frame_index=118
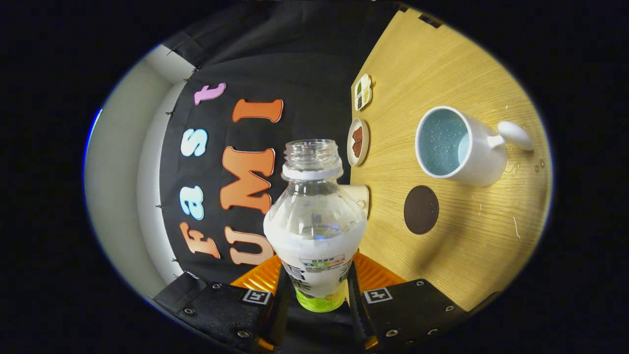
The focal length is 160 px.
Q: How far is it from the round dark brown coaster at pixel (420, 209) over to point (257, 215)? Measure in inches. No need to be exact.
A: 27 inches.
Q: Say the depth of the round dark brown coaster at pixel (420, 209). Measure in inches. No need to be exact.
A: 9 inches.
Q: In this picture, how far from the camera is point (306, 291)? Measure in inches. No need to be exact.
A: 4 inches.
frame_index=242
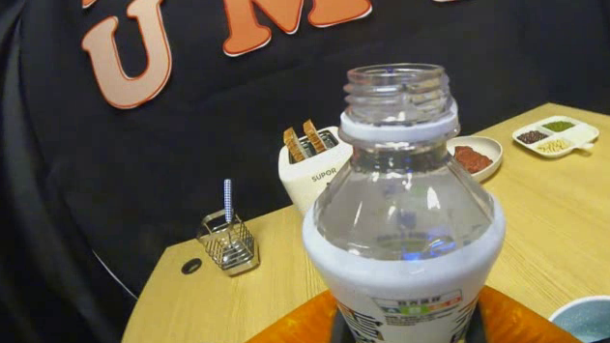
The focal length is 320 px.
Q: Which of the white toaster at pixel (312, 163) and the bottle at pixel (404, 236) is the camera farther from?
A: The white toaster.
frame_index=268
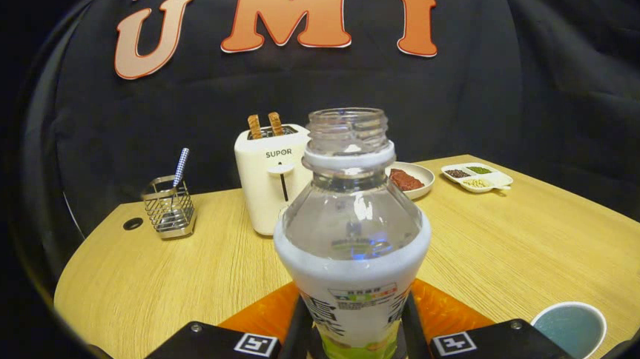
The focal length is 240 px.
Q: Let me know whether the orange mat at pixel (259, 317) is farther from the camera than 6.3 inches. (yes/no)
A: No.
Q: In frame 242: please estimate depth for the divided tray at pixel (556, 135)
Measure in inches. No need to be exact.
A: 18 inches.
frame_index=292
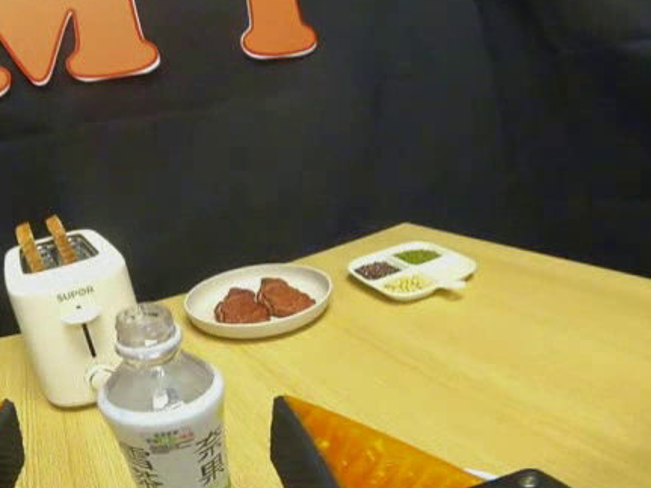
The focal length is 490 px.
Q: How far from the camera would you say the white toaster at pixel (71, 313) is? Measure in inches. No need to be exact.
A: 15 inches.
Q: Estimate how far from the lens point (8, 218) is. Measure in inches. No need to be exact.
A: 23 inches.
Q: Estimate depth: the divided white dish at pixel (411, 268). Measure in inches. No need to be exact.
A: 26 inches.
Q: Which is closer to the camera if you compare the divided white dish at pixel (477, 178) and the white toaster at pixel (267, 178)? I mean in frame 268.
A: The white toaster.
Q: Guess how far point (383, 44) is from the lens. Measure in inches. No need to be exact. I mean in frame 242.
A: 24 inches.
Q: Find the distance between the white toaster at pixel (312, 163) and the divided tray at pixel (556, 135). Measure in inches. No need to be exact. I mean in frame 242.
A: 18 inches.
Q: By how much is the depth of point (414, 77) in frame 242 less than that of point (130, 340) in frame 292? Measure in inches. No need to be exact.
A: 4 inches.
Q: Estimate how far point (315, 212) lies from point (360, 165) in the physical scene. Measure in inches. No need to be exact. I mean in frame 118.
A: 21 inches.
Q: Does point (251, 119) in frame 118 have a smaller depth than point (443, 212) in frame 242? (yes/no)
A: No.
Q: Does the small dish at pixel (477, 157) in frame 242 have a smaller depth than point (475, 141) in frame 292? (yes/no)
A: Yes.
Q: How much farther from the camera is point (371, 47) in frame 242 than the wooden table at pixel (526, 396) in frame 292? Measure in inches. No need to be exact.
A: 9 inches.
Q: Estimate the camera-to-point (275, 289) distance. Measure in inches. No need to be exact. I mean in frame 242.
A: 16 inches.
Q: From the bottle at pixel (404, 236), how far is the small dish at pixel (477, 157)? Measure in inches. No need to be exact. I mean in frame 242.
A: 20 inches.
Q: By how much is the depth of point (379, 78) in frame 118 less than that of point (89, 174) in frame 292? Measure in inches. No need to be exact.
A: 9 inches.
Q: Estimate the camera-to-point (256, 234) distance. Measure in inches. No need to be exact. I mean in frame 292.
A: 31 inches.
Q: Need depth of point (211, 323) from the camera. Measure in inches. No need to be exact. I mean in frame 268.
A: 7 inches.
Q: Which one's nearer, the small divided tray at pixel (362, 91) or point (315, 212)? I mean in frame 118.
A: Point (315, 212).
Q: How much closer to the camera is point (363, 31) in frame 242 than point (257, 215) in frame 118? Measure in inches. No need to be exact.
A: 5 inches.
